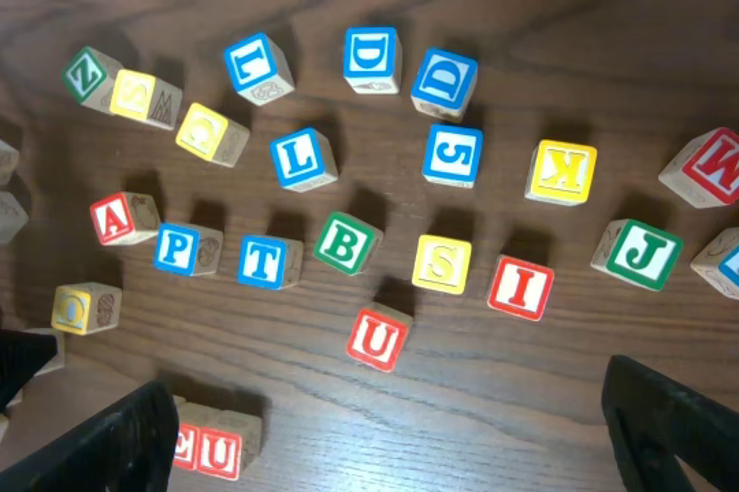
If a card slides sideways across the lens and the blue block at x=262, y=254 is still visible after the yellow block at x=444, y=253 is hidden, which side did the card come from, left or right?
right
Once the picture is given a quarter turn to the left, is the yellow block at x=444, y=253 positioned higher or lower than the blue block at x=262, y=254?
higher
